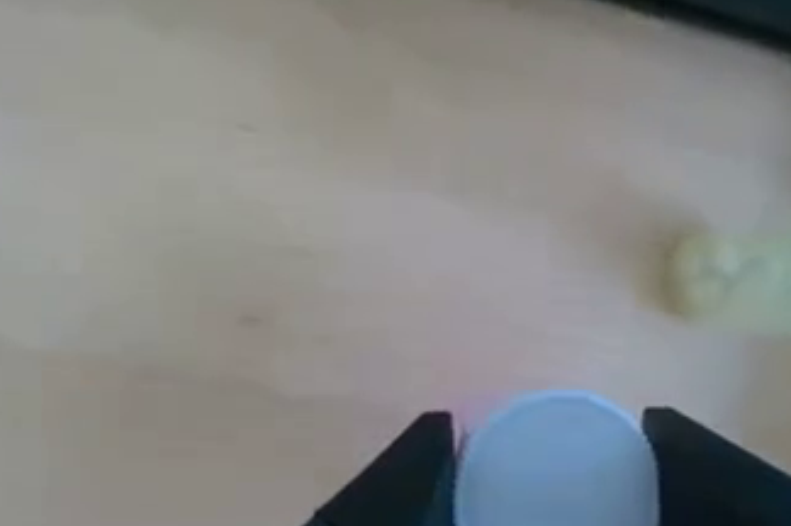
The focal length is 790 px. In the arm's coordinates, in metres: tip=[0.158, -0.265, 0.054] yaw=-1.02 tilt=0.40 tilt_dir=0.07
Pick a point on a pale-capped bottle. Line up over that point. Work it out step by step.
Pale-capped bottle: pixel (548, 493)
Spot straight below the gripper: (541, 452)
Error right in the picture ≈ -0.003 m
Error up in the picture ≈ -0.002 m
Picture right, in the arm's axes = (cos(yaw), sin(yaw)) = (cos(-1.02), sin(-1.02)) = (0.523, -0.852)
Picture up, in the arm's axes = (-sin(yaw), cos(yaw)) = (0.852, 0.523)
Move = error right · picture right + error up · picture up = -0.003 · (0.523, -0.852) + (-0.002) · (0.852, 0.523) = (-0.003, 0.002) m
Goal = tip + move = (0.158, -0.265) + (-0.003, 0.002) = (0.155, -0.263) m
Distance to move = √((-0.003)² + 0.002²) = 0.004 m
Already lined up (within 0.02 m)? 0.004 < 0.02, so yes
